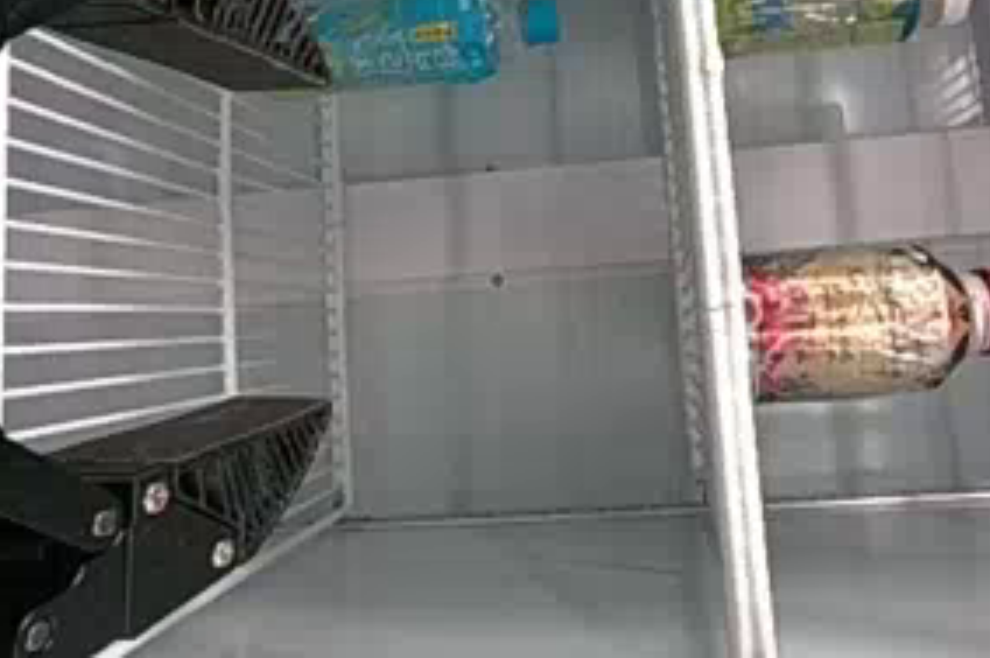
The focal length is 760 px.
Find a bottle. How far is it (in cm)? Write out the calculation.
Pixel: (872, 316)
Opposite edges: (888, 250), (897, 390)
Size in pixels = √((897 - 888)² + (390 - 250)²) = 140 px
Actual size ≈ 5.8 cm
Distance = focal length × actual size / size in pixels = 760 × 5.8 / 140 = 31.5 cm
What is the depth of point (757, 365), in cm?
32.0
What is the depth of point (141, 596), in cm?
12.1
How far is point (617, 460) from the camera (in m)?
0.605
